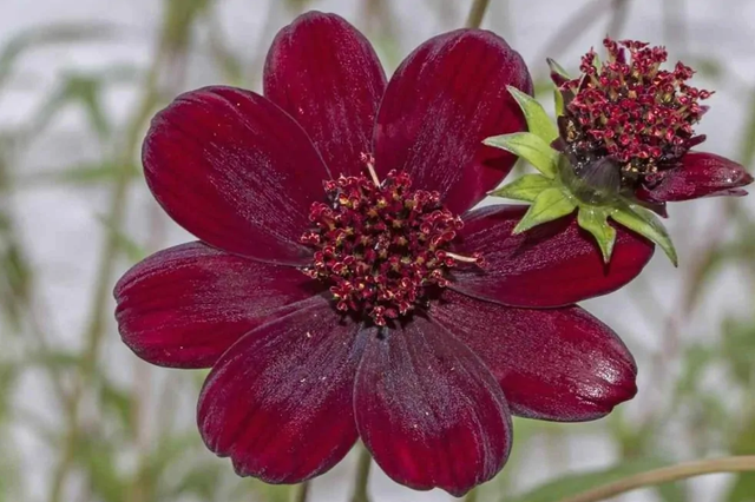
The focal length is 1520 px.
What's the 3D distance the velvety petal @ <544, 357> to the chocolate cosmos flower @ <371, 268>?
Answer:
Around 0.7 inches
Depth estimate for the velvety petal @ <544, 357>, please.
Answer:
Around 4.9 inches
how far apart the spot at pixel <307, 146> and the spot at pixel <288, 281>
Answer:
Around 0.5 inches
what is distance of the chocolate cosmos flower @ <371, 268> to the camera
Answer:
Around 5.2 inches
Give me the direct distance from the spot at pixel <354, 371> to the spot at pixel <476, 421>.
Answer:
Around 0.5 inches
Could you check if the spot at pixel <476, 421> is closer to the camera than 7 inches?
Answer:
Yep
